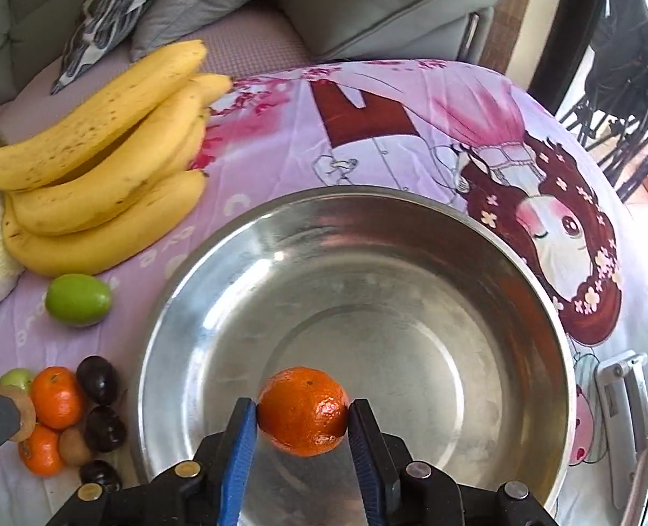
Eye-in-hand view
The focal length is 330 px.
the point at <573, 212> distance from viewpoint	23 centimeters
the point at <336, 481> observed depth	14 centimeters
nearer the camera, the point at <468, 469> or the steel bowl @ <497, 274>	the point at <468, 469>
